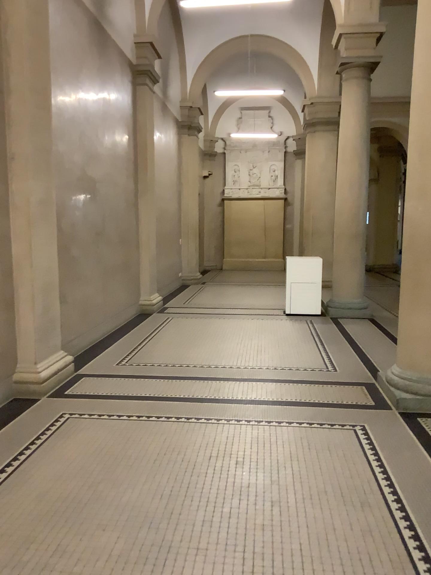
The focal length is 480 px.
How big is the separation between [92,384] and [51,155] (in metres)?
2.22

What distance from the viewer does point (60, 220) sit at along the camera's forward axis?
4777 millimetres

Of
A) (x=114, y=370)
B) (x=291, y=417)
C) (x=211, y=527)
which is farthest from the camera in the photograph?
(x=114, y=370)

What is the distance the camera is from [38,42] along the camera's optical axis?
4270 millimetres

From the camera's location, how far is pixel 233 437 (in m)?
3.42

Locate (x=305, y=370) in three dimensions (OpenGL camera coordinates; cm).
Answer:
(91, -87, -486)

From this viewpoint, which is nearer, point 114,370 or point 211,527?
point 211,527

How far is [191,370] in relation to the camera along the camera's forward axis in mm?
4902

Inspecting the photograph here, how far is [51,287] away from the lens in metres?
4.63

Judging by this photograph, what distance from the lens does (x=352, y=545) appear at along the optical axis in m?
2.27

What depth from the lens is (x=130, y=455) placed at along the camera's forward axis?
314 centimetres

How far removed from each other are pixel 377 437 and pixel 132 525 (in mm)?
1854

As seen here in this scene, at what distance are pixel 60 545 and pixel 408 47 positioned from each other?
14.5ft

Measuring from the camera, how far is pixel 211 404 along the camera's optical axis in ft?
13.3

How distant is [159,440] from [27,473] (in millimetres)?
889

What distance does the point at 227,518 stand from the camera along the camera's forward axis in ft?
8.10

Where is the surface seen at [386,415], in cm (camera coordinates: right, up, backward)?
(135, -103, -379)

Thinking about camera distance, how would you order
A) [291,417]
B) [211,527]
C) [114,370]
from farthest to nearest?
[114,370] > [291,417] > [211,527]

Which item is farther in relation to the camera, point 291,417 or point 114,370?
point 114,370

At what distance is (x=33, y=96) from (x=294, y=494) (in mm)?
3866

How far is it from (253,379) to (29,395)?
6.83 ft

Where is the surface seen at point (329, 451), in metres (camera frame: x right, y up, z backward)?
(0.76, -1.11, -3.20)
